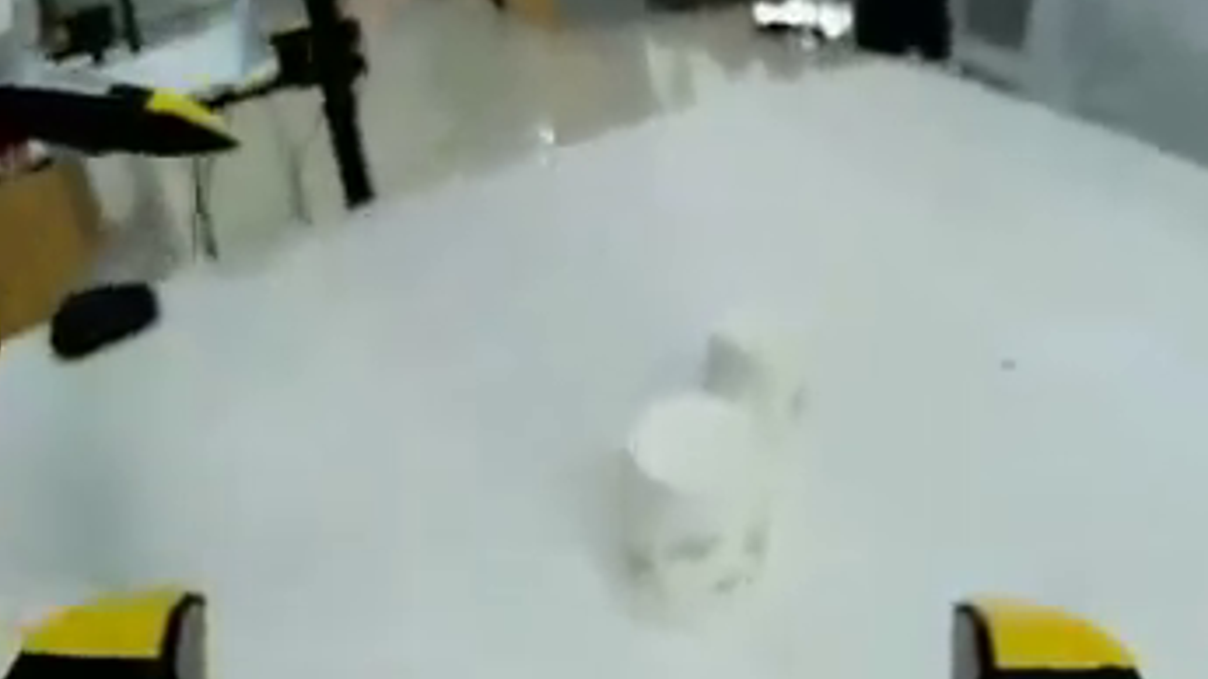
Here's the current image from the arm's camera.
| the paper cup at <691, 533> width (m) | 0.050 |
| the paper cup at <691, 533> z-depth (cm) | 24.5 |
